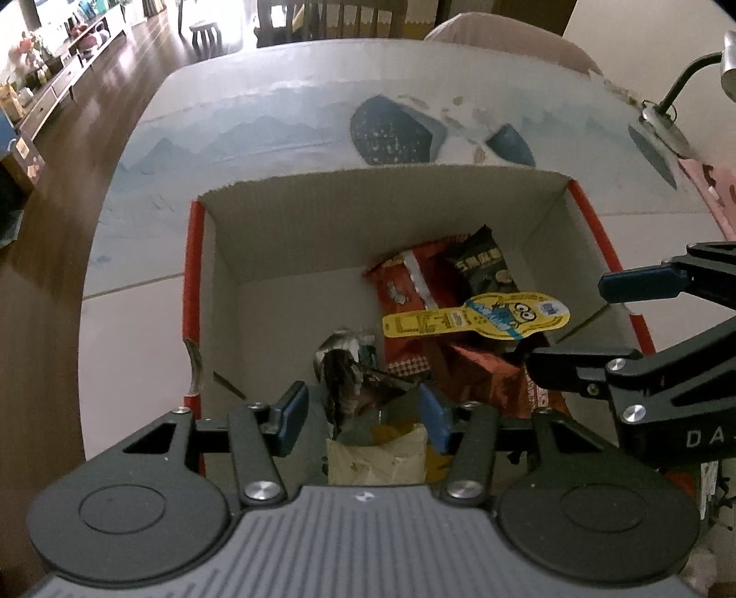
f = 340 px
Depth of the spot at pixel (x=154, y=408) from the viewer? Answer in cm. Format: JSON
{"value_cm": 23.3}
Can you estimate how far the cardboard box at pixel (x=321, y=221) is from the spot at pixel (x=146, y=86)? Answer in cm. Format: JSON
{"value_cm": 262.4}
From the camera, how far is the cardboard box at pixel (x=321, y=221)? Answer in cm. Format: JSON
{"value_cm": 23.3}
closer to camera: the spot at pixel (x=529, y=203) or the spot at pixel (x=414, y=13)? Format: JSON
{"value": "spot at pixel (x=529, y=203)"}
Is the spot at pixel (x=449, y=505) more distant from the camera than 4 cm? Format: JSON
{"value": true}
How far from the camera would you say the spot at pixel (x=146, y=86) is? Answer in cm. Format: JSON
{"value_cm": 171.7}
